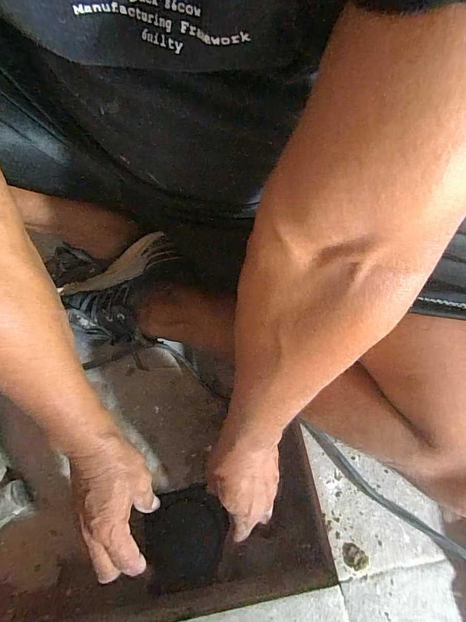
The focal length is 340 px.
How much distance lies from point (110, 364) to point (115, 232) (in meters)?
0.19

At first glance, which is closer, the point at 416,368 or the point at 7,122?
the point at 416,368

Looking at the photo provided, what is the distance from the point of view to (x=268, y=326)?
22.6 centimetres

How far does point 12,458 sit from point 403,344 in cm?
49.4

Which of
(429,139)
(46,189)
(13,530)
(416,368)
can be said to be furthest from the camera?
(13,530)

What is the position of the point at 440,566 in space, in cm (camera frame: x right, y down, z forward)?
(19.9, 24.4, 32.7)

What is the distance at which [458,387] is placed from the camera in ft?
0.77

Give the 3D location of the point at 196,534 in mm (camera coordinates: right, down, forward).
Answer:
(-44, 267, 409)

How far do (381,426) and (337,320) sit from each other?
0.12 meters

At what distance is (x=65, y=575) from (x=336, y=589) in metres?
0.31

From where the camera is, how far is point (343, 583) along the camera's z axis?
1.065 ft

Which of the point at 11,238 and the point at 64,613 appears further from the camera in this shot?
the point at 64,613

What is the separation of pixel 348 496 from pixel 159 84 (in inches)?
15.76

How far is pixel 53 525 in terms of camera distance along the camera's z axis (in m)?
0.43

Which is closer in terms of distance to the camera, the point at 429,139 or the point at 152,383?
the point at 429,139

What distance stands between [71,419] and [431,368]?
309 millimetres

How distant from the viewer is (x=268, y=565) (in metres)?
0.38

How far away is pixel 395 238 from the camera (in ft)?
0.51

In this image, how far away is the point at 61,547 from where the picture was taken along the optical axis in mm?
418

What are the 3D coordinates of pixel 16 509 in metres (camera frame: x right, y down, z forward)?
(-0.264, 0.242, 0.416)

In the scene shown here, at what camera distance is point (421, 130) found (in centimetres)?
11.5

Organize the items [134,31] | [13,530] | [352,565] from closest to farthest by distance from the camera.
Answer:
[134,31] < [352,565] < [13,530]

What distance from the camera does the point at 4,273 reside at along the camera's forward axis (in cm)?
26.2
